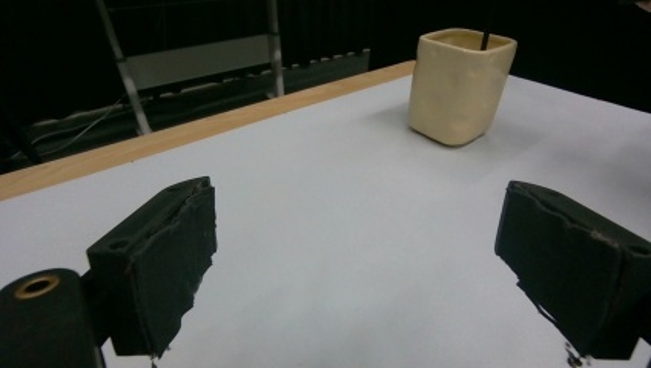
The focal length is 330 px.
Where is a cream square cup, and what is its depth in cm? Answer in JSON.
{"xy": [459, 85], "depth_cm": 34.2}
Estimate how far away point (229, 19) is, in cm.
196.6
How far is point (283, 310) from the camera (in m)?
0.222
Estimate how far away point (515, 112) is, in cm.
46.8
